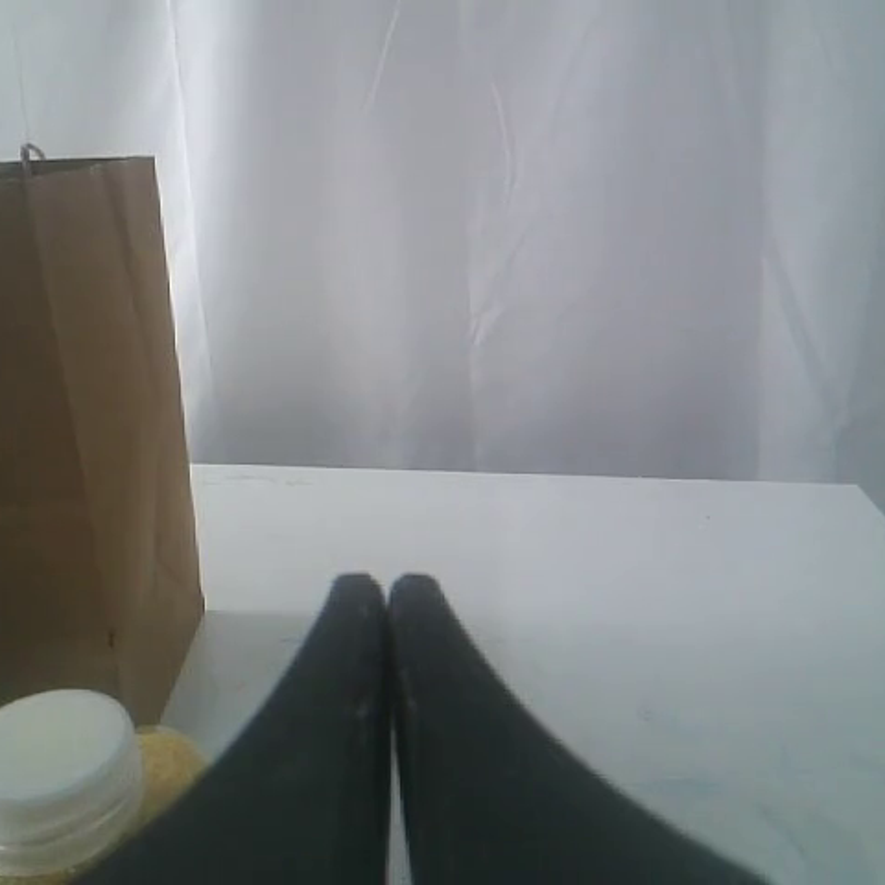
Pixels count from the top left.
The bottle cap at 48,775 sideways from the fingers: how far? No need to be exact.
Around 7cm to the left.
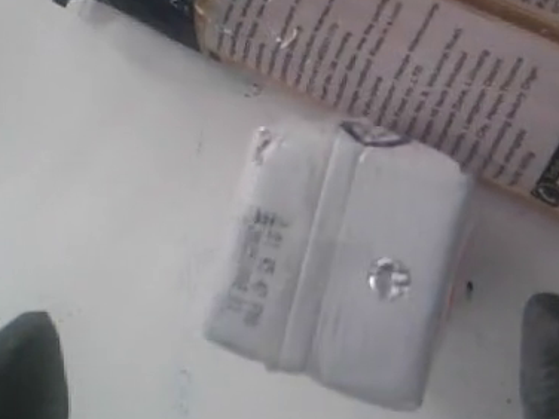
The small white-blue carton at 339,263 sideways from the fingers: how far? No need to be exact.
Around 1cm to the right.
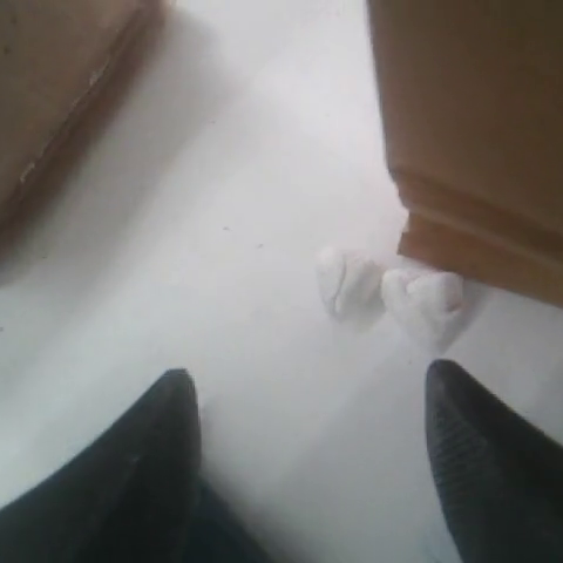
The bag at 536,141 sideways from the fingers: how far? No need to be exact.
Around 3cm to the right.
